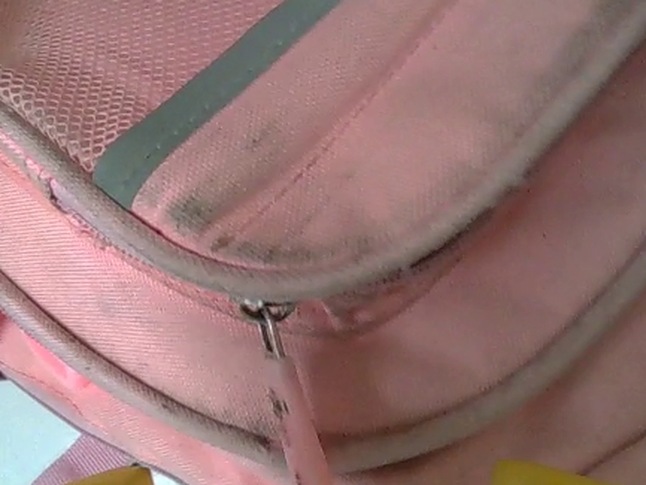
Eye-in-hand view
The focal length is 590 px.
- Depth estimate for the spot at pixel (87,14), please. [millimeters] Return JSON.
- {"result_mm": 125}
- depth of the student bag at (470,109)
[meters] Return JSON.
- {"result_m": 0.103}
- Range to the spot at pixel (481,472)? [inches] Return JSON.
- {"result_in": 4.8}
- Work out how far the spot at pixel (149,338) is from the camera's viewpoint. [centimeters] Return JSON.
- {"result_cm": 12.8}
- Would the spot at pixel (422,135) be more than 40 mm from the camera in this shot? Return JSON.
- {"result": true}
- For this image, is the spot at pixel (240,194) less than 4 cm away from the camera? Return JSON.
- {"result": false}
